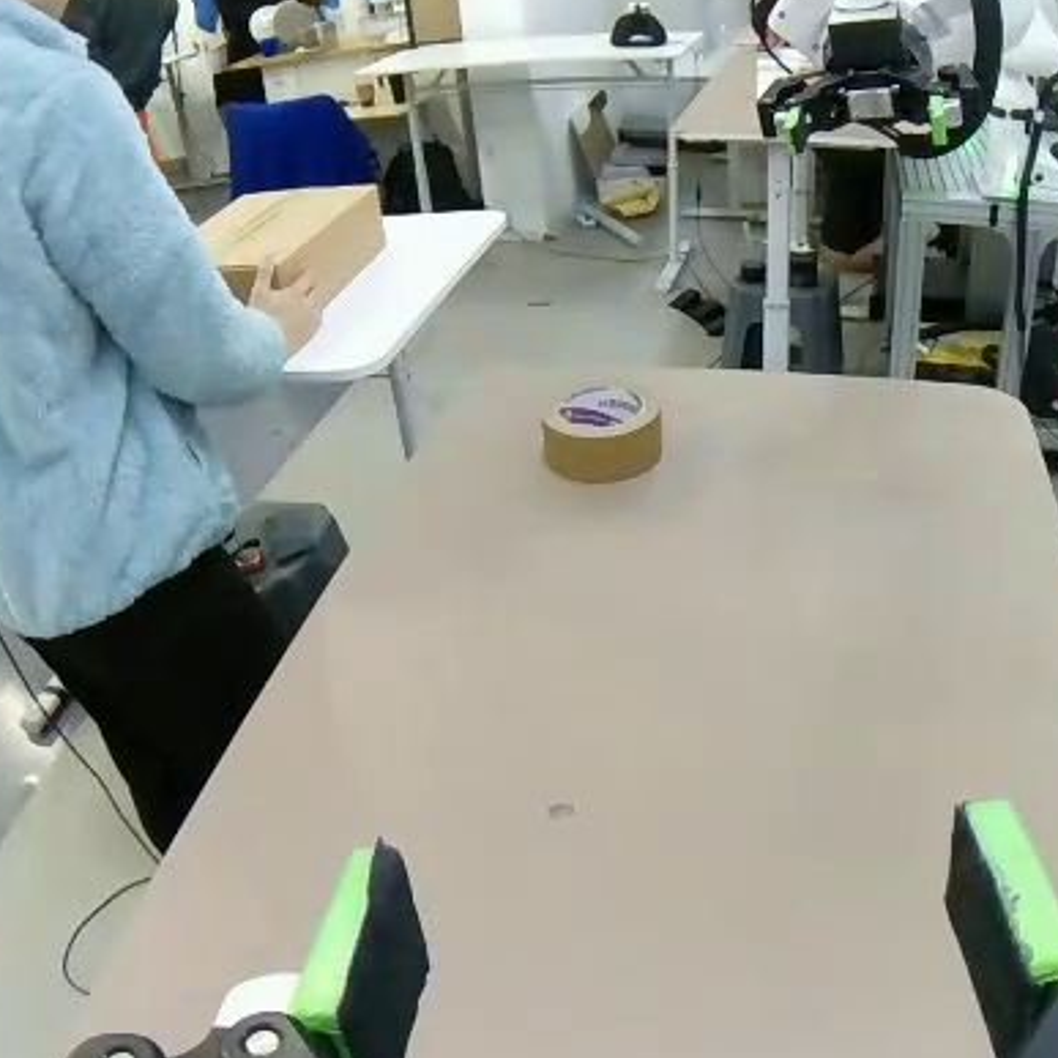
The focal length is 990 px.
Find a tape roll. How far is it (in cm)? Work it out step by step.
Pixel: (600, 433)
Edge pixels: (545, 436), (662, 436)
Size in pixels = 662 - 545 = 117 px
Physical size: about 10.4 cm
Depth = focal length * physical size / size in pixels = 990 * 10.4 / 117 = 88.0 cm
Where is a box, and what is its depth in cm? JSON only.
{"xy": [326, 233], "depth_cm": 128.9}
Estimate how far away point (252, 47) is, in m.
4.190
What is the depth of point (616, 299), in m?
3.545
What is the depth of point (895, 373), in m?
2.271
